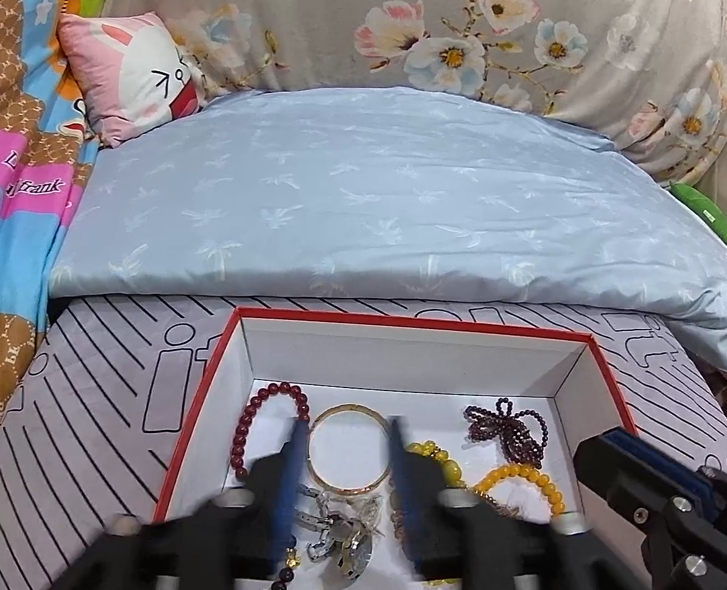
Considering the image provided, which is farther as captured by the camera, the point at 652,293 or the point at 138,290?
the point at 652,293

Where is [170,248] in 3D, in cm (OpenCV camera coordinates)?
(-17.5, -4.6, 30.8)

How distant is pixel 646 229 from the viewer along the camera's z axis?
1.606 ft

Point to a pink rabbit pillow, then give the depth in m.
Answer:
(132, 74), 0.575 m

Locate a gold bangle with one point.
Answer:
[351,451]

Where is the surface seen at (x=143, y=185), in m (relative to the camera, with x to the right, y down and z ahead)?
(-0.287, -0.152, 0.421)

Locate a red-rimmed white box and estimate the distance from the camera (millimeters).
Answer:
[406,320], 214 millimeters

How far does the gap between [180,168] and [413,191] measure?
12.75 inches

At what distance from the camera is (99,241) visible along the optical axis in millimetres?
314

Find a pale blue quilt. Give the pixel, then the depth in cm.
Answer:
(375, 196), 41.5 cm

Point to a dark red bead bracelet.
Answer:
[272,427]

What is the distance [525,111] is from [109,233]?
3.592 feet

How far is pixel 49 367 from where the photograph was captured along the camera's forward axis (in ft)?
0.75

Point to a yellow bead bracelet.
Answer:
[528, 474]

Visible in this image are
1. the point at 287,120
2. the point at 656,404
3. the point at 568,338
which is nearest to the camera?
the point at 568,338

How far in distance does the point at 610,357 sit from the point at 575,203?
1.016 feet

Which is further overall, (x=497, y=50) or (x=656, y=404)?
(x=497, y=50)

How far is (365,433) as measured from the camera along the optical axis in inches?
8.63

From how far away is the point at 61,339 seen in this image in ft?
0.84

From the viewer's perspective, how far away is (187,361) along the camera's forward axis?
0.25m

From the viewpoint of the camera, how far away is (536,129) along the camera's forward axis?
2.890ft

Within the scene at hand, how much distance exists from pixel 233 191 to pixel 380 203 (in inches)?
6.61

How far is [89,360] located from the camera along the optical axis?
0.791ft
